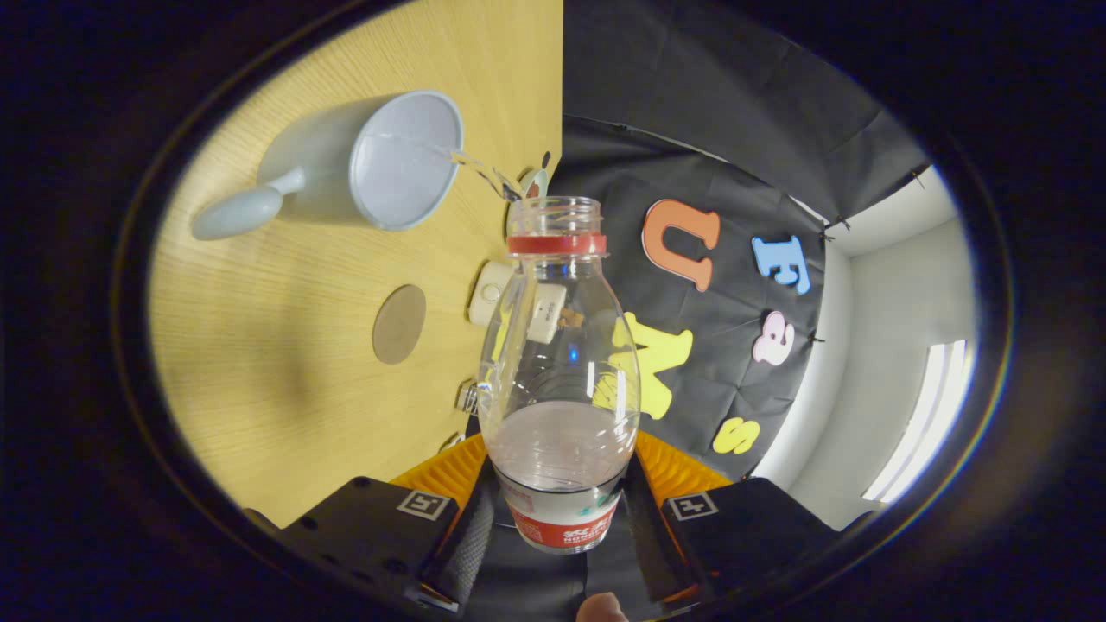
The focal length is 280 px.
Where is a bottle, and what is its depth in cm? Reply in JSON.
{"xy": [558, 381], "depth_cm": 8.9}
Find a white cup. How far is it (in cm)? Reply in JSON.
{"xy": [390, 184], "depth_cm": 9.2}
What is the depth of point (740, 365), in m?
0.947
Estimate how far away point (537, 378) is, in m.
0.089
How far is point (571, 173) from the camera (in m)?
0.840
